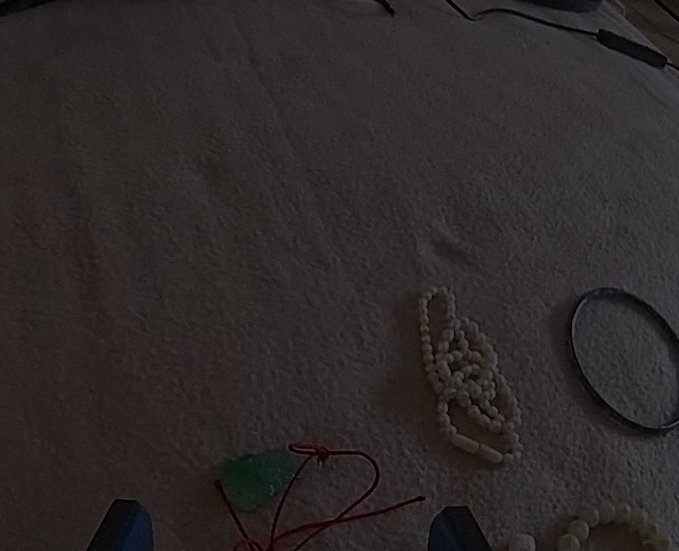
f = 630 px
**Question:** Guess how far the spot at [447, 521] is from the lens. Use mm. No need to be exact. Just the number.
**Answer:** 105

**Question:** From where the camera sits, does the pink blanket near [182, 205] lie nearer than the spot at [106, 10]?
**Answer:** yes

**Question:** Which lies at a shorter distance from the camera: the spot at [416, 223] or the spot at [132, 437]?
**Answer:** spot at [132, 437]

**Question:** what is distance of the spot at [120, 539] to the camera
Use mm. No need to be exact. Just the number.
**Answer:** 94

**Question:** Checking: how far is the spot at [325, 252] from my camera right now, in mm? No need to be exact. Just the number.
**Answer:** 248

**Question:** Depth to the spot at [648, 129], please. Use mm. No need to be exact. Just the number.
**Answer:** 397

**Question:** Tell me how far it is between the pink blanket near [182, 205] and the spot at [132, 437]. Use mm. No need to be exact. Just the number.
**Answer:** 103

